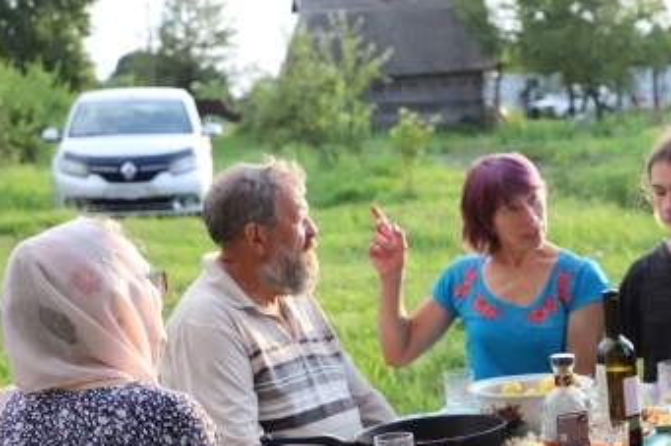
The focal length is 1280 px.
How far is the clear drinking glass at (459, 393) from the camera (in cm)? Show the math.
Opposite edges: (459, 367), (459, 413)
Real span: about 15.5 cm
Span in the image = 413 - 367 = 46 px
Depth = focal length * real span / span in the image = 1280 * 15.5 / 46 = 431.3 cm
